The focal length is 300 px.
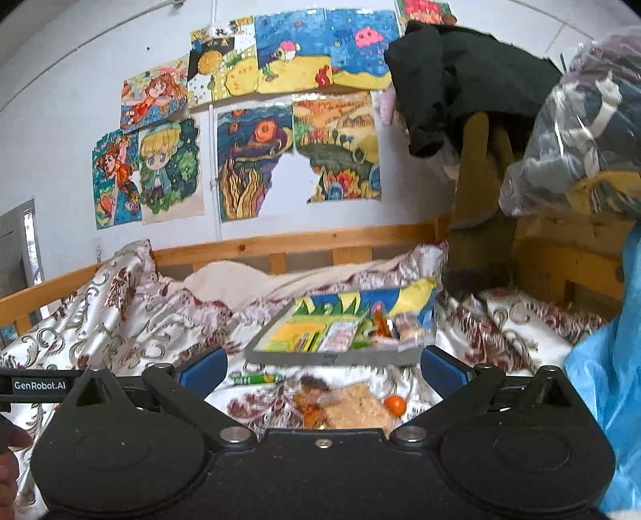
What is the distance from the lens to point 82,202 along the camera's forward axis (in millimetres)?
900

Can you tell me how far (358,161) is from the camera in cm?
89.5

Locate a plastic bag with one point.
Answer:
(581,132)

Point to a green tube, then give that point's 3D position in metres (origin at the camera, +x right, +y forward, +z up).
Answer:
[257, 378], at (-0.115, 0.483, -0.175)

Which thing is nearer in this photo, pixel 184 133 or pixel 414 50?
pixel 414 50

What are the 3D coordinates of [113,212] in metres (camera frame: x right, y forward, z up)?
(-0.797, 0.913, 0.243)

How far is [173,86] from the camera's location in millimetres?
812

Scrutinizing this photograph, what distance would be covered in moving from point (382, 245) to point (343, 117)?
0.432m

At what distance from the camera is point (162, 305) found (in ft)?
2.307

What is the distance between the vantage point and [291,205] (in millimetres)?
926

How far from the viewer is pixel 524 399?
0.061 metres

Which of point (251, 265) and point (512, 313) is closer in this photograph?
point (512, 313)

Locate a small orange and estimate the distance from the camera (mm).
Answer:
(396, 405), 360 mm

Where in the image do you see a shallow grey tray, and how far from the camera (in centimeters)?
(329, 357), 48.9 centimeters

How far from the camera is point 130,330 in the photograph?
2.018 ft

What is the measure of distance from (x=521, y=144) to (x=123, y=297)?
0.925 meters

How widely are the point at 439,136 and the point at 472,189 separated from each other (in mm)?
141

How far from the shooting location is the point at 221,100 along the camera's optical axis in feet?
2.748

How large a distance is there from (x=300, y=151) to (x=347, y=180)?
0.177 m

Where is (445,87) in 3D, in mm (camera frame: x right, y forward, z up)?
(247, 486, 386)
